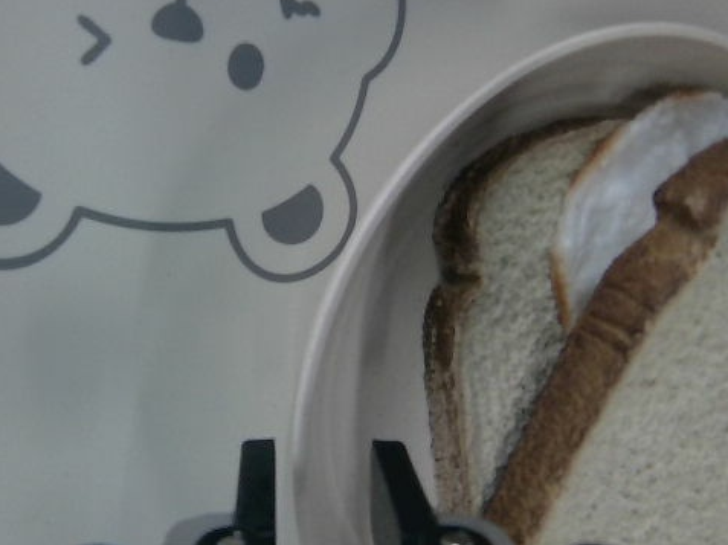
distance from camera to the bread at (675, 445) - 0.196 meters
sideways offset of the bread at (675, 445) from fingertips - right: 0.100 meters
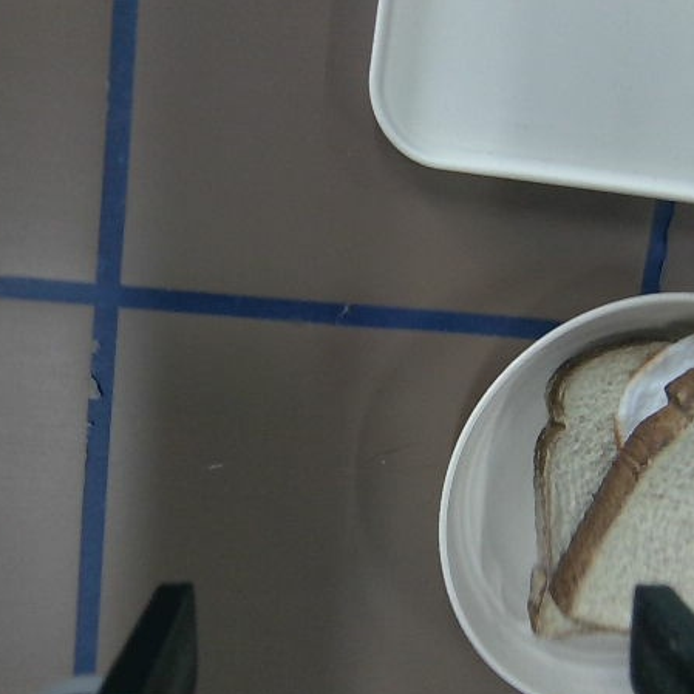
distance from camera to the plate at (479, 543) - 0.331 meters
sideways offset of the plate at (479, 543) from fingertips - right: 0.045 meters
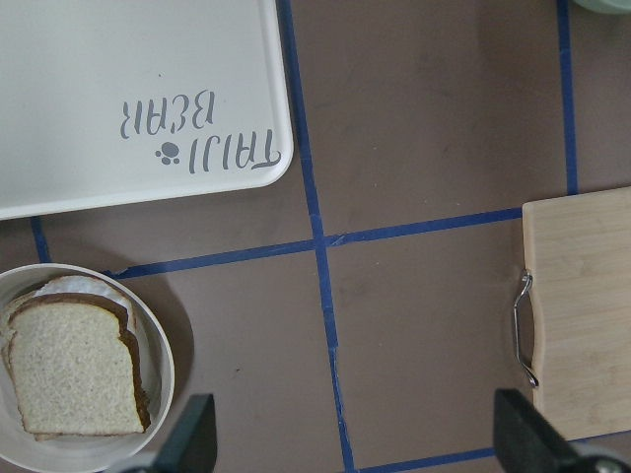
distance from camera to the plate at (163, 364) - 0.419 meters
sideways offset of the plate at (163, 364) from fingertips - left: 0.154 meters
